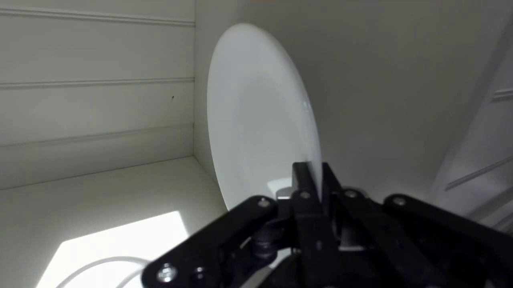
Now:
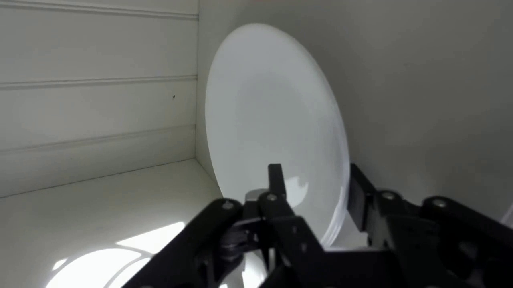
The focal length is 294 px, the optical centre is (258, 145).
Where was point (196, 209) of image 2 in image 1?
[192, 200]
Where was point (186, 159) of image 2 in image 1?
[185, 157]
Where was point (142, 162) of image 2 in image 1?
[143, 158]
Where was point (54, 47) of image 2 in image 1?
[64, 51]
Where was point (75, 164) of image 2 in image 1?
[82, 158]
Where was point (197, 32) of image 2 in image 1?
[194, 37]
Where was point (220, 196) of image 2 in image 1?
[215, 189]
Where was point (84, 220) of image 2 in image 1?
[89, 207]
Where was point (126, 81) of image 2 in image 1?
[129, 82]
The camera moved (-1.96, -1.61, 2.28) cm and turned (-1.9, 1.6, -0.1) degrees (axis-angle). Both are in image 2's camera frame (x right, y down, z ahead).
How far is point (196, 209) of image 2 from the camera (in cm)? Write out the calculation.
In image 1: (192, 200)
Lens distortion: small
Corrected for the turn = (192, 200) rotated by (1.9, -1.6, 0.1) degrees = (184, 190)
Parallax in y = 190 - 209 = -19 px
Pixels from centre = 190 - 145 = 45 px
Depth = (focal length × move down - pixels from centre × move ahead) / parallax = (294 × (-1.61) - 45 × 2.28) / (-19) = (-473.34 - 102.6) / (-19) = -575.94 / (-19) = 30.3 cm
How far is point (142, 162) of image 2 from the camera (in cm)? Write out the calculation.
In image 1: (143, 158)
Lens distortion: small
Corrected for the turn = (143, 158) rotated by (1.9, -1.6, 0.1) degrees = (134, 148)
Parallax in y = 148 - 162 = -14 px
Pixels from centre = 148 - 145 = 3 px
Depth = (focal length × move down - pixels from centre × move ahead) / parallax = (294 × (-1.61) - 3 × 2.28) / (-14) = (-473.34 - 6.84) / (-14) = -480.18 / (-14) = 34.3 cm
